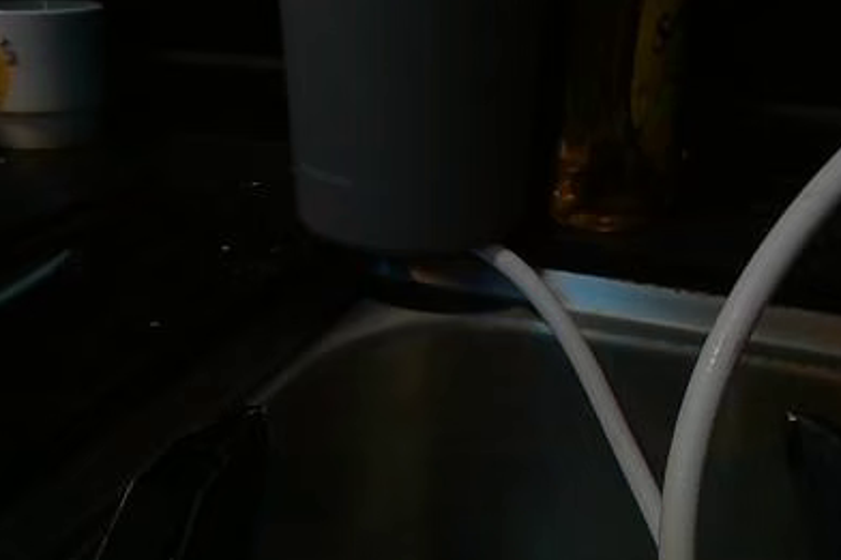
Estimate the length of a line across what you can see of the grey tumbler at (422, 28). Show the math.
True size ≈ 11.4 cm
Edges: (282, 28), (546, 28)
Apparent size = 546 - 282 = 264 px
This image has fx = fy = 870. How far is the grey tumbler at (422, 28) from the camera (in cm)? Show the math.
Depth = focal length · true size / apparent size = 870 · 11.4 / 264 = 37.6 cm
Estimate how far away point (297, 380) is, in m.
0.364
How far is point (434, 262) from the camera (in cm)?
41.4
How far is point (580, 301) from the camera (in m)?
0.398
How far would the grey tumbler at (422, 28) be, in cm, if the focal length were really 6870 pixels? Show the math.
Depth = focal length · true size / apparent size = 6870 · 11.4 / 264 = 296.7 cm
